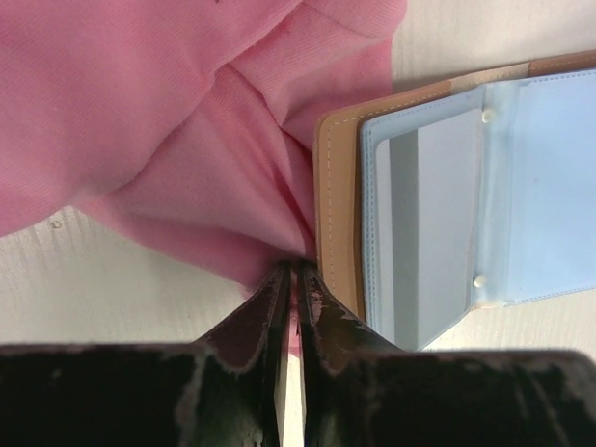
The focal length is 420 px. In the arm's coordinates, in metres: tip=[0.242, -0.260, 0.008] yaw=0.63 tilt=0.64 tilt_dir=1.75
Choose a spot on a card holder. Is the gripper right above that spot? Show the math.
Card holder: pixel (335, 205)
Going straight down, the gripper lands at: (290, 266)
Offset right in the picture ≈ 0.008 m
Offset up in the picture ≈ 0.028 m
Picture right, in the arm's axes = (cos(yaw), sin(yaw)) = (cos(0.63), sin(0.63)) = (0.808, 0.589)
Picture up, in the arm's axes = (-sin(yaw), cos(yaw)) = (-0.589, 0.808)
Move = offset right × picture right + offset up × picture up = 0.008 × (0.808, 0.589) + 0.028 × (-0.589, 0.808) = (-0.010, 0.027) m
Goal = tip + move = (0.242, -0.260) + (-0.010, 0.027) = (0.232, -0.233) m
Length of the move = √((-0.010)² + 0.027²) = 0.029 m
Lined up (within 0.02 m)? 0.029 ≥ 0.02, so no
